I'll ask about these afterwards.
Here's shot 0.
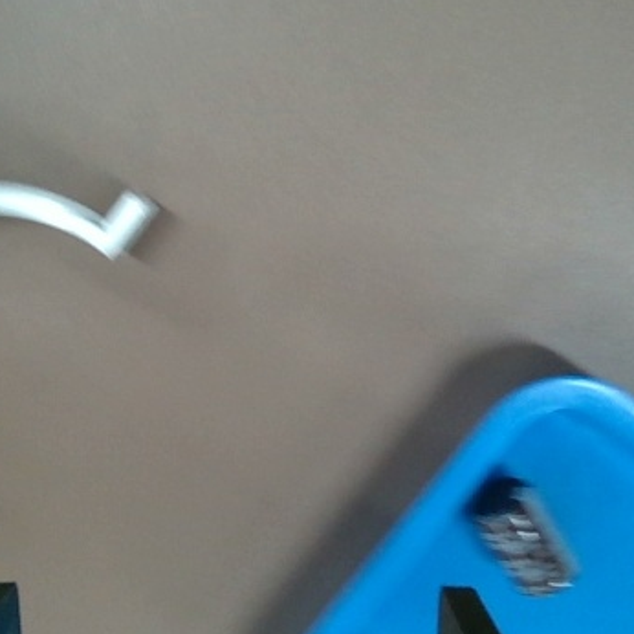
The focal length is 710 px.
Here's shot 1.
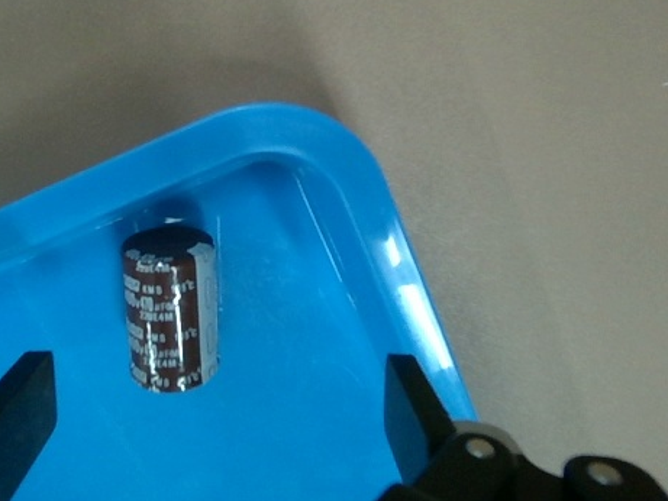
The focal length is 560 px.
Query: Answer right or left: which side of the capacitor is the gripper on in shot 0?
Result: left
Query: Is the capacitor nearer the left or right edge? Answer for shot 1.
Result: left
